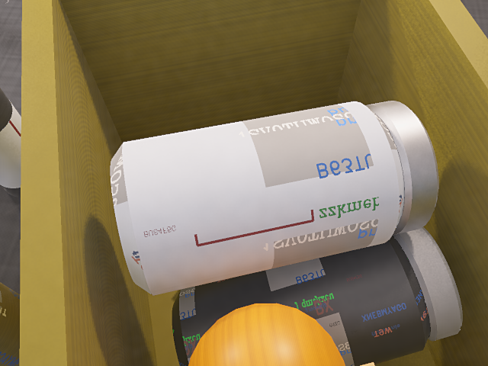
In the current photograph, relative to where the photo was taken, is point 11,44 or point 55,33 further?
point 11,44

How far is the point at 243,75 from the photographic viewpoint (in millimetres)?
316

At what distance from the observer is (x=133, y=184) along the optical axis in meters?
0.165

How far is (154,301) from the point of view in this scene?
31.3 centimetres

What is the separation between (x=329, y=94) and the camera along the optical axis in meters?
0.358

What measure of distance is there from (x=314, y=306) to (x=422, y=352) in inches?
5.36

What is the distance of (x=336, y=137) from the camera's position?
178mm

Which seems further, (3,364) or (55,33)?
(3,364)

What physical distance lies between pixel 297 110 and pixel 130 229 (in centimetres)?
23.2

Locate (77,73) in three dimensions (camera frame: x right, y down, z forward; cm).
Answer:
(-8.8, -5.7, 24.0)

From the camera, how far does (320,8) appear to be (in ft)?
0.924

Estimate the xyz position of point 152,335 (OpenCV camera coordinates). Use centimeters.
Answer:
(-6.0, 9.9, 29.6)

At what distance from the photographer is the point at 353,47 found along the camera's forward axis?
0.311 metres

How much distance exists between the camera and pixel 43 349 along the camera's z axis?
5.44 inches

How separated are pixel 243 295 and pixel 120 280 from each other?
6.9cm

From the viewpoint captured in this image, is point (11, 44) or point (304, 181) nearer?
point (304, 181)

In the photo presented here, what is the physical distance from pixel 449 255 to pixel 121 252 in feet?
0.586
